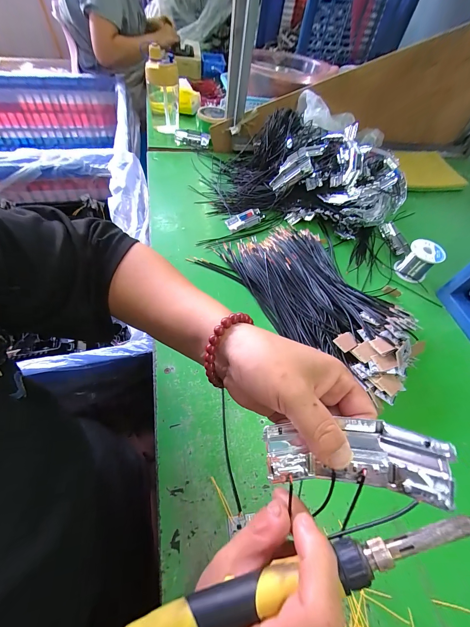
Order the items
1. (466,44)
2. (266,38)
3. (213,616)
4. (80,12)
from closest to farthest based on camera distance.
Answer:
(213,616) → (466,44) → (80,12) → (266,38)

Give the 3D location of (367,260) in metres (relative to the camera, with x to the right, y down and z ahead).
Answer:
(0.283, -0.112, 0.588)

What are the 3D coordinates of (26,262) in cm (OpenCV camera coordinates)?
(-16.2, -3.9, 20.7)

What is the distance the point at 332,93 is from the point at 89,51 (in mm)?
1071

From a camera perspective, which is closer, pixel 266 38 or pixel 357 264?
pixel 357 264

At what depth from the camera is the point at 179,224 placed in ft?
1.933

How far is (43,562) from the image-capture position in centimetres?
16.0

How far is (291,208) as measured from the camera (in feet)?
2.065

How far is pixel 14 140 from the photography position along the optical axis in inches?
49.09

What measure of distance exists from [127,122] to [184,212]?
1.799ft

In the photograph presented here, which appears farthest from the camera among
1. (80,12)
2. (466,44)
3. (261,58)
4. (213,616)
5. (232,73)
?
(80,12)

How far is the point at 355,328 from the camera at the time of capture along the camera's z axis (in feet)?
1.436

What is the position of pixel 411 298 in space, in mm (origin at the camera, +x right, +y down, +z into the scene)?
(346, -28, 540)

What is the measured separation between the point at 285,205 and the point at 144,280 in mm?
476

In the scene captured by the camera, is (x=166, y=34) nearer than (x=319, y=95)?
No

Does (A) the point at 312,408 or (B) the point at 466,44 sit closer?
(A) the point at 312,408

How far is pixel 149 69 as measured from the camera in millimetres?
733

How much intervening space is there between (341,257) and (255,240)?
0.620ft

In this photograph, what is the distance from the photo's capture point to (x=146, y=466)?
1.295ft

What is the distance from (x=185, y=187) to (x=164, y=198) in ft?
0.213

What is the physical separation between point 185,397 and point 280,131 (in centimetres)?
63.2

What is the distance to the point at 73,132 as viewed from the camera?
128.4 centimetres

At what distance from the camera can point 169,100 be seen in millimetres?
845
